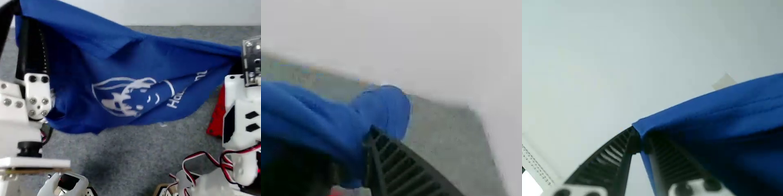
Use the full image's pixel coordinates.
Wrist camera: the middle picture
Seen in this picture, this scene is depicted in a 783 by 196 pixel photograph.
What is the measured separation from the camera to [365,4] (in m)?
0.546

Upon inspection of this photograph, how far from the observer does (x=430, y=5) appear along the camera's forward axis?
1.842ft

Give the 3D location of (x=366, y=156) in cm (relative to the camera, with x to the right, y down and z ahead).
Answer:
(-0.8, 1.8, 12.7)

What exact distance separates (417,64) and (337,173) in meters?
0.528

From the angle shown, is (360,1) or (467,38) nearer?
(360,1)

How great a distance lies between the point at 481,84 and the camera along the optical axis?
27.63 inches

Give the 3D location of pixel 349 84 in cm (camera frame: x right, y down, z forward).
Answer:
(-6.6, -2.1, 63.8)

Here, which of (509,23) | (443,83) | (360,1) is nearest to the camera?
(360,1)

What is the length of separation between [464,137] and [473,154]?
32 mm

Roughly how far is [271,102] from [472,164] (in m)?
0.573

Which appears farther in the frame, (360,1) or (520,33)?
(520,33)

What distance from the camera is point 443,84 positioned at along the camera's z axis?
0.691 metres

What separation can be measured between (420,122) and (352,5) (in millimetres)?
226

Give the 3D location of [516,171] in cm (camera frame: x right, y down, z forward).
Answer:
(19.7, 11.5, 65.3)

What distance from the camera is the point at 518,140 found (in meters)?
0.657

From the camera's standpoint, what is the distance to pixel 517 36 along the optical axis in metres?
0.630

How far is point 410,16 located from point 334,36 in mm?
116

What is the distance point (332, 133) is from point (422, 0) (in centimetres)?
45.8

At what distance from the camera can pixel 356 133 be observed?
0.432ft

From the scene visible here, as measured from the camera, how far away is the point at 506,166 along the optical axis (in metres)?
0.672

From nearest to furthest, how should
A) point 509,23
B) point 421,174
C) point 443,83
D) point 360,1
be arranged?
point 421,174
point 360,1
point 509,23
point 443,83

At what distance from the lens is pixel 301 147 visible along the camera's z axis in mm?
122
